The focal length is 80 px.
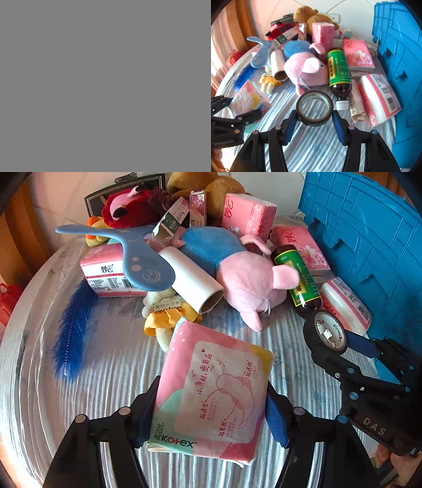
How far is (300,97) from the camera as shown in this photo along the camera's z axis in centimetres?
12.6

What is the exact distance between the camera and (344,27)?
18.46 inches

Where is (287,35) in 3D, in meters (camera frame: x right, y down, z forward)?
(-0.103, -0.207, 0.246)

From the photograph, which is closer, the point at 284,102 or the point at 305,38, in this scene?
the point at 284,102

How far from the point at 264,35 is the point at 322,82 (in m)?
0.934

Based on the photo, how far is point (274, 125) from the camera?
0.492 ft

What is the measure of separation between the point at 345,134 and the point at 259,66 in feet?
0.838

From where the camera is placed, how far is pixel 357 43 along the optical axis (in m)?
0.201

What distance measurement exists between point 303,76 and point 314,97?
2.58 inches

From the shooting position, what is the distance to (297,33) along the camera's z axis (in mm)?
269

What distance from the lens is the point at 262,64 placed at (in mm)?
200

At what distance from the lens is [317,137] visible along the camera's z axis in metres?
0.133

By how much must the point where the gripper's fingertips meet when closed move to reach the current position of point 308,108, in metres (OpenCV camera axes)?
(-0.015, 0.002, 0.043)

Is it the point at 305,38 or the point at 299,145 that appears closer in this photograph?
the point at 299,145

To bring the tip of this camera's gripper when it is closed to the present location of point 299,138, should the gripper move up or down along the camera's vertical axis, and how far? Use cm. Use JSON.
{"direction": "down", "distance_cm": 5.4}

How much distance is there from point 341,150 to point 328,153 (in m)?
0.025

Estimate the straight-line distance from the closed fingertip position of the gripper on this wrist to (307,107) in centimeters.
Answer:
4.7

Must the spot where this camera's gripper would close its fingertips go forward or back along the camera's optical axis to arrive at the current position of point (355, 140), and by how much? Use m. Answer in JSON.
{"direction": "back", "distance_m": 0.076}

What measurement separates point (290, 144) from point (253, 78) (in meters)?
0.274

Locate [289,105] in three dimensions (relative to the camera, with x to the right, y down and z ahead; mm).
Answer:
(-58, 34, 179)

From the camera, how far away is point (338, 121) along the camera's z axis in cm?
8.7

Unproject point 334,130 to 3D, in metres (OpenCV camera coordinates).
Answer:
(0.037, 0.077, 0.138)

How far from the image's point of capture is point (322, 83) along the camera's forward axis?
7.90 inches

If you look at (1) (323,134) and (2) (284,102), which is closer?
(1) (323,134)

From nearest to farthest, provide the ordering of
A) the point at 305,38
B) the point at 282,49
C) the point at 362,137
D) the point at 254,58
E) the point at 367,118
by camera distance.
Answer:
the point at 362,137
the point at 367,118
the point at 254,58
the point at 282,49
the point at 305,38

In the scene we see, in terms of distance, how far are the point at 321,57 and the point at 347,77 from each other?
0.370ft

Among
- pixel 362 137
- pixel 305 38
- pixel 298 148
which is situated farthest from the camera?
pixel 305 38
